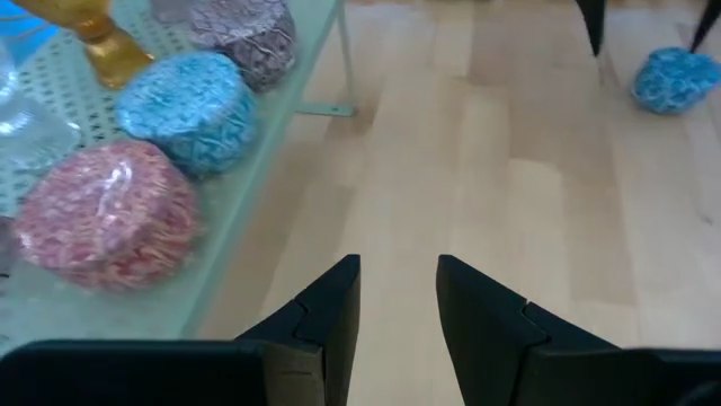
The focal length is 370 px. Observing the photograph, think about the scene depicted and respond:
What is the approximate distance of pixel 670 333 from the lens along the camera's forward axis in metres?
0.264

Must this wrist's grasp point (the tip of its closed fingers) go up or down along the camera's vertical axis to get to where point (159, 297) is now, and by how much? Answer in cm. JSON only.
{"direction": "down", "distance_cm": 2.2}

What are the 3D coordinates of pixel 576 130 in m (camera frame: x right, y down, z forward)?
(0.219, -0.079, 0.374)

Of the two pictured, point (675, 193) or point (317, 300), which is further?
point (675, 193)

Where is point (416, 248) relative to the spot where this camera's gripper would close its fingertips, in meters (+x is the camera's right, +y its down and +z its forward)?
(0.035, 0.017, 0.208)

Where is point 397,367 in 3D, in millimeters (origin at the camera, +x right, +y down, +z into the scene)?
(24, 118, 267)

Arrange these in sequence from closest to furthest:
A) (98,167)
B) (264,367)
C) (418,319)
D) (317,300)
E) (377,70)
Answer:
(264,367)
(317,300)
(98,167)
(418,319)
(377,70)

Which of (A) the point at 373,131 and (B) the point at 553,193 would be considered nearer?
(B) the point at 553,193

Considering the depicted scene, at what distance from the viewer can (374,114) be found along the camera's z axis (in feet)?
1.349

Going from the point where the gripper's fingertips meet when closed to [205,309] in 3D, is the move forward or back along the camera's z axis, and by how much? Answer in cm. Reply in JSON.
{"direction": "forward", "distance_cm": 5.9}

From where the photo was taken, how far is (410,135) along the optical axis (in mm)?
390

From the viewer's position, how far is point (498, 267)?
302 mm

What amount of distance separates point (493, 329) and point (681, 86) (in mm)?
413

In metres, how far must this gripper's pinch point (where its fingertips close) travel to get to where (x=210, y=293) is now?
0.105

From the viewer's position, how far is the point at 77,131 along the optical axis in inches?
8.91

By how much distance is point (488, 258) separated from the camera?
30.7 cm

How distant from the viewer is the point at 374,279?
305mm

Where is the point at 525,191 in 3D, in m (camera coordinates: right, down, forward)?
(0.151, -0.015, 0.339)

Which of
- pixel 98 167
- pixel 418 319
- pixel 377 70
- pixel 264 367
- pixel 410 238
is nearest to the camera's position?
pixel 264 367

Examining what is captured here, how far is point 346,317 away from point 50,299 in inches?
6.75

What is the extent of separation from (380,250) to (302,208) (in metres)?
0.088

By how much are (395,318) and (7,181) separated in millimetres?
264

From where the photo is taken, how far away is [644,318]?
27.1cm

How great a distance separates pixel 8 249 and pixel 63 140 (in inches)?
2.74

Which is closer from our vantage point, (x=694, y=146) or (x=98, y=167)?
(x=98, y=167)

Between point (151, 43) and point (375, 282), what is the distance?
0.840 feet

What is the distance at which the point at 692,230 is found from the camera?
305 mm
